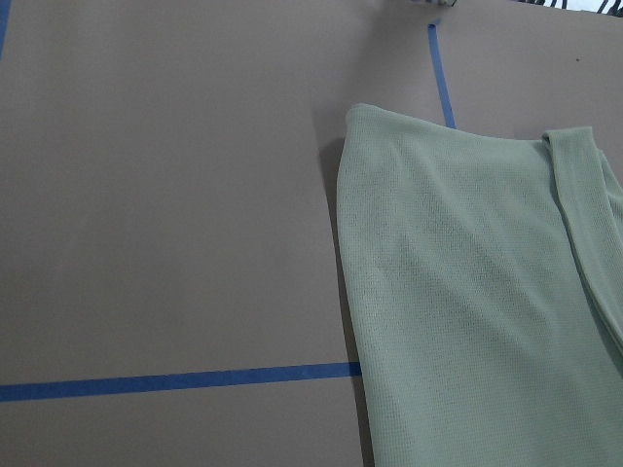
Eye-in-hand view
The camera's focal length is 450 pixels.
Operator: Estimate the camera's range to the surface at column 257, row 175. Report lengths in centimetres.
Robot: 37.1 cm.
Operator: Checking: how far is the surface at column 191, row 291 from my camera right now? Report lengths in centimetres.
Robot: 32.6 cm.
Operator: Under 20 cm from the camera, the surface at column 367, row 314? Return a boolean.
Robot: False
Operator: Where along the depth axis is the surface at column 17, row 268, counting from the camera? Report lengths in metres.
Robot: 0.305 m.
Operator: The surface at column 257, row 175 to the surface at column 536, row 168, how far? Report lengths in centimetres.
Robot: 27.4 cm.
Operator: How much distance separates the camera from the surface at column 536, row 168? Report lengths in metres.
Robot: 0.442 m.
